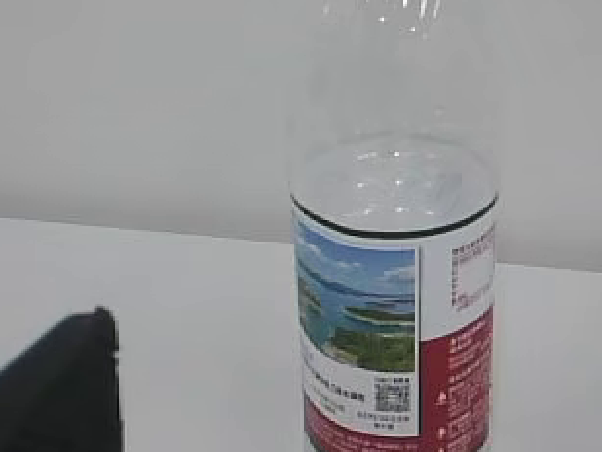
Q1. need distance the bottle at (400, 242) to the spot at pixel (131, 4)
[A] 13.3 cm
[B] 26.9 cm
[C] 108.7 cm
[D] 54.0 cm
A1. B

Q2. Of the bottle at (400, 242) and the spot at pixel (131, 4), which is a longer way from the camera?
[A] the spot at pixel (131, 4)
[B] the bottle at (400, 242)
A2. A

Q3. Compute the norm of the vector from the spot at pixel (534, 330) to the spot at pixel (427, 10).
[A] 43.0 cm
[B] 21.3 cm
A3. B

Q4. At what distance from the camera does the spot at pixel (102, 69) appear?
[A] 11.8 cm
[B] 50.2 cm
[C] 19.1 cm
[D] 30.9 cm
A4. B

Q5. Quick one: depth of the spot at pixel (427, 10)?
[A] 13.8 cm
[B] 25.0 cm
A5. B

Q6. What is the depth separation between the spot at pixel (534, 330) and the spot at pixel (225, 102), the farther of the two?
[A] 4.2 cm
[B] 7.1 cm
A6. B

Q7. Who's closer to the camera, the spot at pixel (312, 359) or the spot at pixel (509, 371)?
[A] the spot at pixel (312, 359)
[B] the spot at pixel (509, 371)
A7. A

